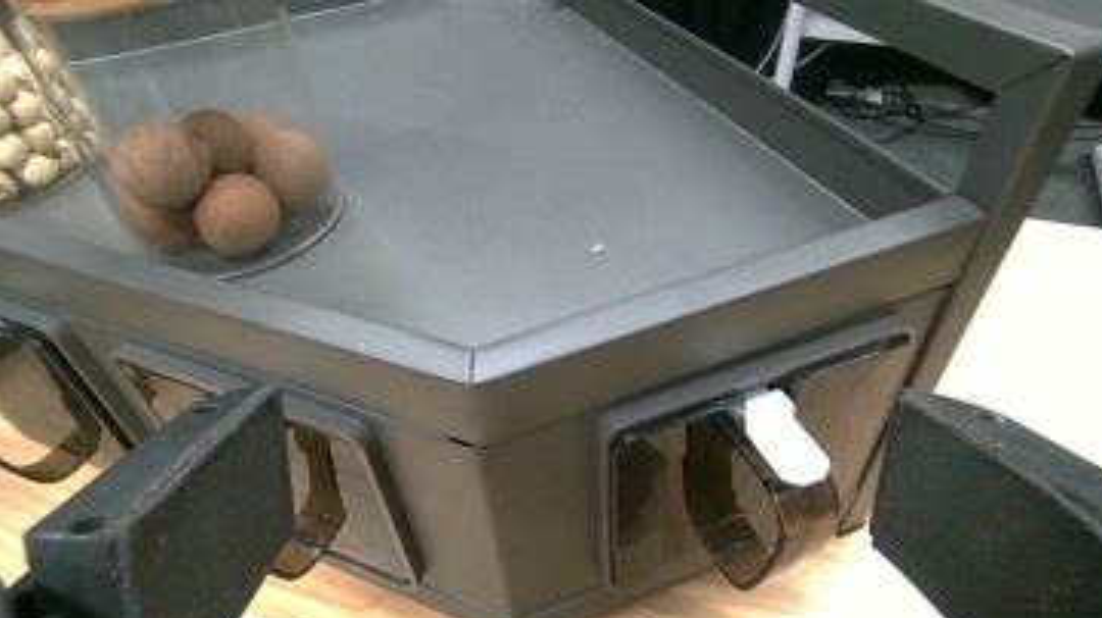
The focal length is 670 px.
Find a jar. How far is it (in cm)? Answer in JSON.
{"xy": [188, 111], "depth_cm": 15.9}
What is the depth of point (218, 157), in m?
0.17
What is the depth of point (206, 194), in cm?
17.6
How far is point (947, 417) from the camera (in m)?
0.08
